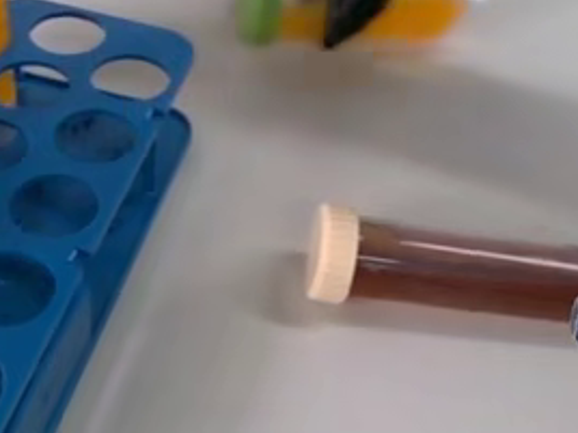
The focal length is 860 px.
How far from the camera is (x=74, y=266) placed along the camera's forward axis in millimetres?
244

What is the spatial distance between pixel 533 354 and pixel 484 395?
29 mm

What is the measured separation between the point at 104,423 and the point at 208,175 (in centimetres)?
11.9

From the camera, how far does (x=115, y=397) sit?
263mm

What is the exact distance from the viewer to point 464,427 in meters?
0.279

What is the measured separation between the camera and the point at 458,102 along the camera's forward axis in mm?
400

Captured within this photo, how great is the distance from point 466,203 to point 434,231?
0.171ft

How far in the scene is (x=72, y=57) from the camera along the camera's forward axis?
31.2cm

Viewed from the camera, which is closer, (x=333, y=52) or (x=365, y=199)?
(x=365, y=199)

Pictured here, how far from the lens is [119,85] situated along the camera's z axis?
360 millimetres

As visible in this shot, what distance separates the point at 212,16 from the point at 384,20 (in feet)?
0.267

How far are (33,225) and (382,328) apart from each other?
12.4 cm

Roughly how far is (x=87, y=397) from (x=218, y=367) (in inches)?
1.73

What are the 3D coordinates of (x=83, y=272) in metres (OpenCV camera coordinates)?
(-0.060, 0.016, 0.246)

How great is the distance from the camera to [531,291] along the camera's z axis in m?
0.302

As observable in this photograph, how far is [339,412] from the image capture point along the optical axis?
10.80 inches

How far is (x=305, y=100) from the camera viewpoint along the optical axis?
383 mm

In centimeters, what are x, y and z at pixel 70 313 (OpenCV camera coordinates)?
(-6.2, 2.8, 23.9)

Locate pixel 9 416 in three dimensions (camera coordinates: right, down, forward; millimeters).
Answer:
(-70, 50, 207)
